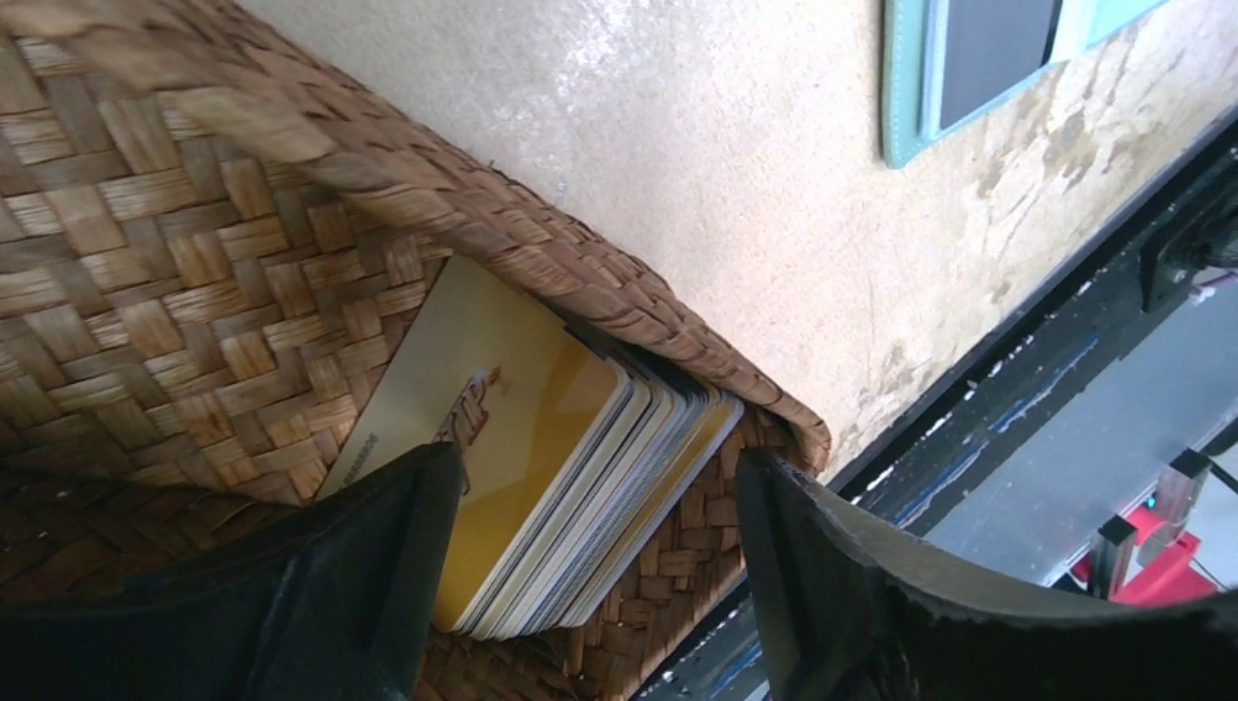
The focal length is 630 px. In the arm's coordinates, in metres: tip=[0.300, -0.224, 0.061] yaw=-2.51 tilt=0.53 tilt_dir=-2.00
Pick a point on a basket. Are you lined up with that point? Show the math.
Basket: pixel (238, 212)
Where the gripper would land: (593, 453)
Gap right in the image ≈ -0.059 m
Gap up in the image ≈ 0.054 m
Image right, in the arm's axes = (cos(yaw), sin(yaw)) = (cos(-2.51), sin(-2.51)) = (-0.807, -0.590)
Image up, in the arm's axes = (-sin(yaw), cos(yaw)) = (0.590, -0.807)
Move = gap right × image right + gap up × image up = -0.059 × (-0.807, -0.590) + 0.054 × (0.590, -0.807) = (0.079, -0.009) m
Target = tip + move = (0.300, -0.224) + (0.079, -0.009) = (0.379, -0.233) m
Distance to move = √(0.079² + (-0.009)²) = 0.080 m
Lined up (within 0.02 m)? 0.080 ≥ 0.02, so no
